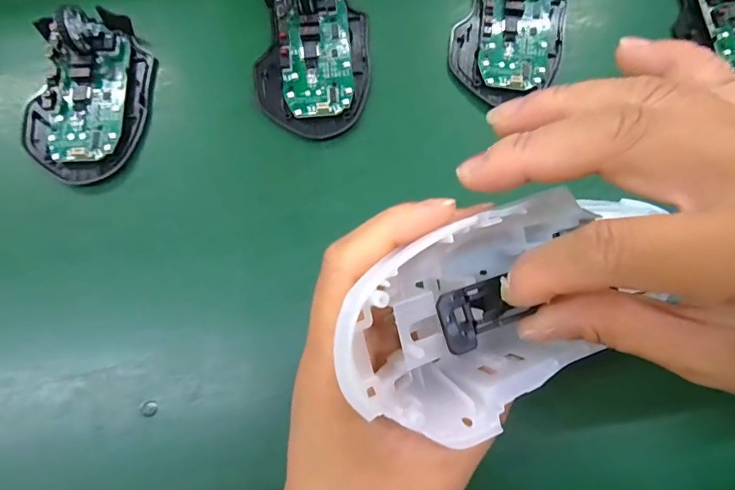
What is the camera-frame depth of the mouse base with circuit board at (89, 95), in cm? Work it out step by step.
Edge pixels: (77, 6), (77, 187)
Physical span parallel to the image plane ~ 11.2 cm
Span in pixels = 187 - 6 = 181 px
Focal length ~ 420 px
Distance from the camera = focal length * physical span / span in pixels = 420 * 11.2 / 181 = 26.0 cm
